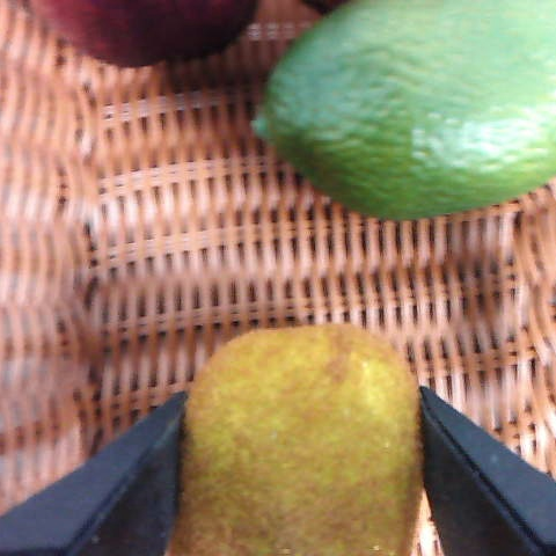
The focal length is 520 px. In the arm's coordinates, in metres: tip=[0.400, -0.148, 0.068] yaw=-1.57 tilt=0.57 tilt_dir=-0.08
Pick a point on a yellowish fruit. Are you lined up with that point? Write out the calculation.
Yellowish fruit: at (301, 445)
Spot straight below the gripper: (308, 405)
Offset right in the picture ≈ -0.003 m
Offset up in the picture ≈ -0.006 m
Picture right, in the arm's axes = (cos(yaw), sin(yaw)) = (cos(-1.57), sin(-1.57)) = (0.001, -1.000)
Picture up, in the arm's axes = (-sin(yaw), cos(yaw)) = (1.000, 0.001)
Move = offset right × picture right + offset up × picture up = -0.003 × (0.001, -1.000) + (-0.006) × (1.000, 0.001) = (-0.006, 0.003) m
New position = tip + move = (0.400, -0.148) + (-0.006, 0.003) = (0.394, -0.145) m
Length of the move = √((-0.006)² + 0.003²) = 0.007 m
Lined up (within 0.02 m)? 0.007 < 0.02, so yes
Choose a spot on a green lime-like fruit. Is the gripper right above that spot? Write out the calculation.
Green lime-like fruit: at (434, 105)
Spot straight below the gripper: (308, 405)
Offset right in the picture ≈ 0.026 m
Offset up in the picture ≈ 0.064 m
Picture right, in the arm's axes = (cos(yaw), sin(yaw)) = (cos(-1.57), sin(-1.57)) = (0.001, -1.000)
Picture up, in the arm's axes = (-sin(yaw), cos(yaw)) = (1.000, 0.001)
Move = offset right × picture right + offset up × picture up = 0.026 × (0.001, -1.000) + 0.064 × (1.000, 0.001) = (0.064, -0.026) m
New position = tip + move = (0.400, -0.148) + (0.064, -0.026) = (0.464, -0.174) m
Length of the move = √(0.064² + (-0.026)²) = 0.069 m
Lined up (within 0.02 m)? 0.069 ≥ 0.02, so no
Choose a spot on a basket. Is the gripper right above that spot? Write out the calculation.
Basket: at (64, 291)
Spot straight below the gripper: (308, 405)
Offset right in the picture ≈ -0.066 m
Offset up in the picture ≈ 0.030 m
Picture right, in the arm's axes = (cos(yaw), sin(yaw)) = (cos(-1.57), sin(-1.57)) = (0.001, -1.000)
Picture up, in the arm's axes = (-sin(yaw), cos(yaw)) = (1.000, 0.001)
Move = offset right × picture right + offset up × picture up = -0.066 × (0.001, -1.000) + 0.030 × (1.000, 0.001) = (0.030, 0.066) m
New position = tip + move = (0.400, -0.148) + (0.030, 0.066) = (0.430, -0.082) m
Length of the move = √(0.030² + 0.066²) = 0.072 m
Lined up (within 0.02 m)? 0.072 ≥ 0.02, so no
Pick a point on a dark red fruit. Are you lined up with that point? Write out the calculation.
Dark red fruit: at (144, 22)
Spot straight below the gripper: (308, 405)
Offset right in the picture ≈ -0.040 m
Offset up in the picture ≈ 0.090 m
Picture right, in the arm's axes = (cos(yaw), sin(yaw)) = (cos(-1.57), sin(-1.57)) = (0.001, -1.000)
Picture up, in the arm's axes = (-sin(yaw), cos(yaw)) = (1.000, 0.001)
Move = offset right × picture right + offset up × picture up = -0.040 × (0.001, -1.000) + 0.090 × (1.000, 0.001) = (0.090, 0.040) m
New position = tip + move = (0.400, -0.148) + (0.090, 0.040) = (0.490, -0.108) m
Length of the move = √(0.090² + 0.040²) = 0.098 m
Lined up (within 0.02 m)? 0.098 ≥ 0.02, so no
